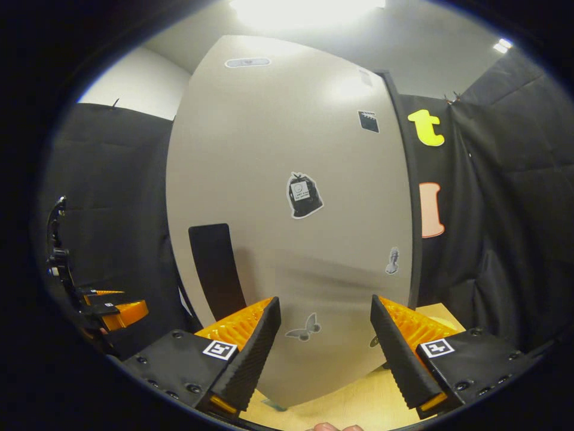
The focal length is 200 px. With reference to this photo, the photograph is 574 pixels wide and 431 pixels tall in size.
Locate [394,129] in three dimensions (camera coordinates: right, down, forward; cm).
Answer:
(17.5, -17.1, 25.8)

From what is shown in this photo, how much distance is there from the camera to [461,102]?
52.5 cm

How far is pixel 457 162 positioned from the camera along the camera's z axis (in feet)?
2.21

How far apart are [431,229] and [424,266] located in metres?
0.22

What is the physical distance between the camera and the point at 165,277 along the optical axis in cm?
82.0

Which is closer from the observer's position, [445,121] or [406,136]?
[406,136]

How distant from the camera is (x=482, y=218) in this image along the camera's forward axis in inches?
22.63

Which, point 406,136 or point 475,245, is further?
point 475,245

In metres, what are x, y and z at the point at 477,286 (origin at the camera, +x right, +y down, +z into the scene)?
(0.960, 0.427, 0.545)

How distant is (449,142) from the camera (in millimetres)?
683

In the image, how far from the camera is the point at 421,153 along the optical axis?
0.73 meters

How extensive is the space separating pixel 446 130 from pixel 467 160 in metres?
0.23

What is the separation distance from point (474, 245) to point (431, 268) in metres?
0.28

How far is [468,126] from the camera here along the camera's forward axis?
1.765 feet

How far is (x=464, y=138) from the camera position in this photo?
615mm

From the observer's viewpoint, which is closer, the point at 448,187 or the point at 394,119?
the point at 394,119

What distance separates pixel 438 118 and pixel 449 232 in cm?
74.4

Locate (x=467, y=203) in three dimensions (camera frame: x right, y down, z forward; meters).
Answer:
(0.896, -0.078, 0.643)

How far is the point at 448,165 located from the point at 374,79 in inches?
31.51

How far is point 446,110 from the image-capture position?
26.28 inches

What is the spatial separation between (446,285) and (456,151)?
0.85 metres
